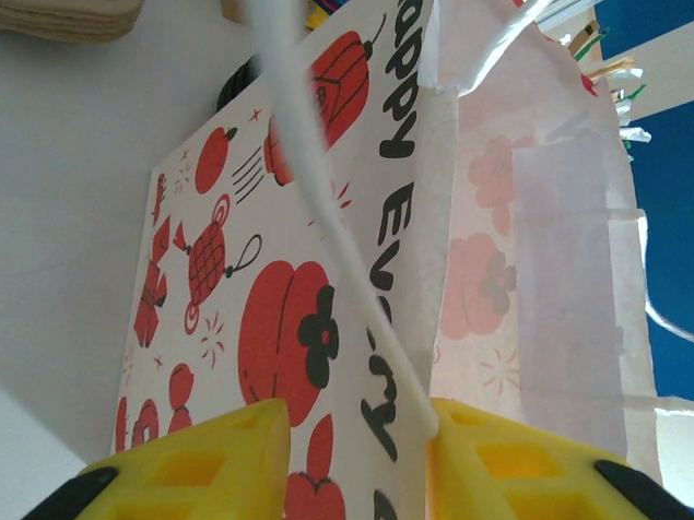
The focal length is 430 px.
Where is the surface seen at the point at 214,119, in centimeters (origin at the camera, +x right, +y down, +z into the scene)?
(-7.1, -7.6, 23.1)

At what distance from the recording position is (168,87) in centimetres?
32.8

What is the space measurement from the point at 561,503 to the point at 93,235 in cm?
29.8

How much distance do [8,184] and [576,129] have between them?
312mm

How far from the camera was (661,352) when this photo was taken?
0.595 metres

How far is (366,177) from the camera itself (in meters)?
0.118

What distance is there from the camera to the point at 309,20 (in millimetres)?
385

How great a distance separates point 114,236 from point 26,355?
0.285ft

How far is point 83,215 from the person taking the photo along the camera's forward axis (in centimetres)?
27.6

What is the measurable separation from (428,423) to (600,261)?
0.149 m

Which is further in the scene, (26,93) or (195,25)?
(195,25)

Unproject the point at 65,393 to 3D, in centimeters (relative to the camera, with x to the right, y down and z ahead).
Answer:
(-16.9, 8.0, 25.5)

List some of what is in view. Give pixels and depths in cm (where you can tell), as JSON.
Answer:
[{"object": "white handle string", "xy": [325, 207]}, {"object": "bag", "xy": [248, 316], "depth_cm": 16.1}]

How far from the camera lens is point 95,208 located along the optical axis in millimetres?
282

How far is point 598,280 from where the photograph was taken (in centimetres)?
18.8

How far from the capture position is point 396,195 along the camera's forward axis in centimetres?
10.6

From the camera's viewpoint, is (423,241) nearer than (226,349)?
Yes

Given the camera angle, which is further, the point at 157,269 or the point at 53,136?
the point at 53,136
